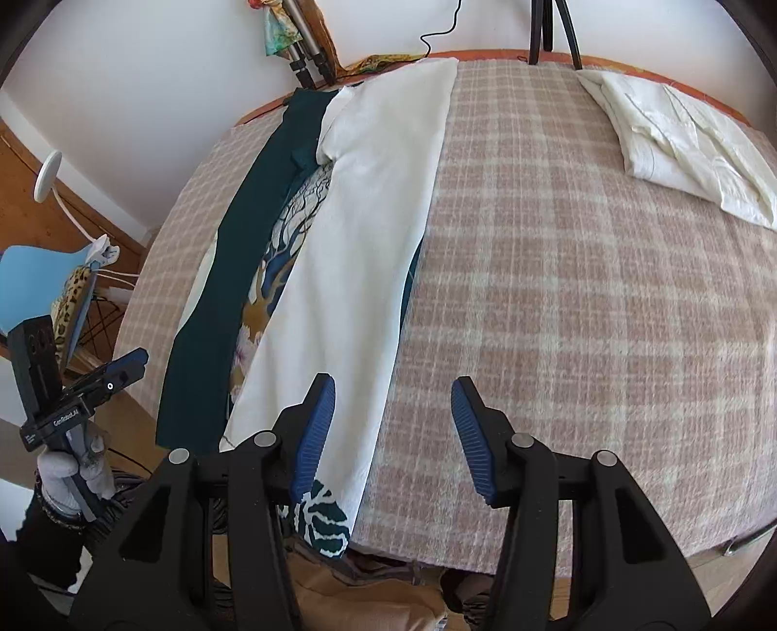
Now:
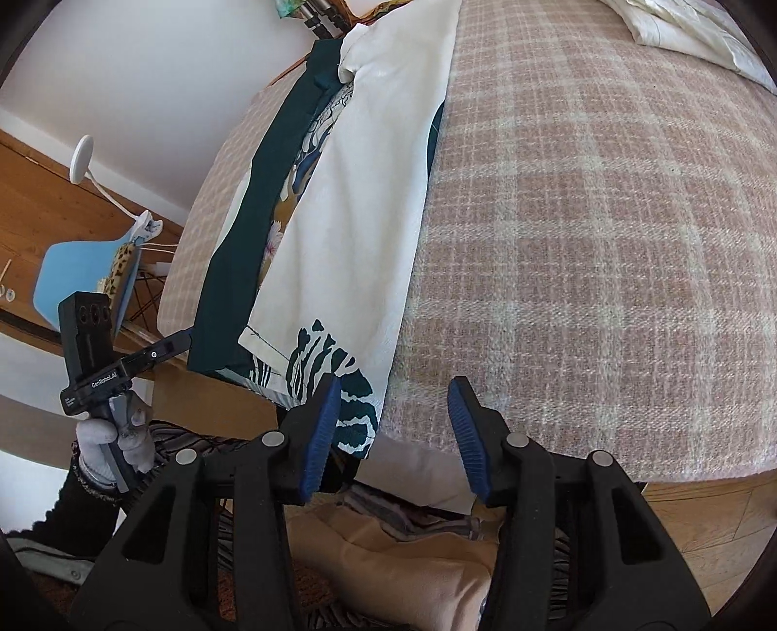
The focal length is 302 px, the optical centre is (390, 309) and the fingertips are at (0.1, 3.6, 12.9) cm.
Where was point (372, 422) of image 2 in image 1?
[346, 536]
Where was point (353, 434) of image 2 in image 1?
[331, 544]
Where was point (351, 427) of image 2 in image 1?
[330, 540]
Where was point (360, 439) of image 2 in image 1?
[336, 547]
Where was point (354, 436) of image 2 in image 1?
[332, 545]
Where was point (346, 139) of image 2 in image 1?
[321, 255]
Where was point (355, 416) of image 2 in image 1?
[333, 534]
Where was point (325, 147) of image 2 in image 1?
[298, 257]
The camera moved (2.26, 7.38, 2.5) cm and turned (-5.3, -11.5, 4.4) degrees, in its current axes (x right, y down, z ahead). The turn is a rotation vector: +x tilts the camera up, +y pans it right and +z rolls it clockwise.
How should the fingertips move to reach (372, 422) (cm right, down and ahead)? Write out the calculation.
In image 1: (346, 536)
Lens distortion: too large to triangulate
Depth by eye ≈ 13.6 cm
Right of the camera ≈ -0.9 cm
Down from the camera ≈ 5.4 cm
From the fingertips = (right, down, depth) - fingertips = (-0.9, 5.4, 13.6) - (0.1, 3.6, 12.9) = (-1.0, 1.8, 0.7) cm
Between the fingers? no
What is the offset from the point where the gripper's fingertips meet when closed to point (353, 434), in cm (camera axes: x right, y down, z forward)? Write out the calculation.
In image 1: (331, 544)
Lens distortion: too large to triangulate
Depth by eye ≈ 13.5 cm
Right of the camera ≈ -1.8 cm
Down from the camera ≈ 6.0 cm
From the fingertips = (right, down, depth) - fingertips = (-1.8, 6.0, 13.5) - (0.1, 3.6, 12.9) = (-1.9, 2.4, 0.6) cm
Between the fingers? no
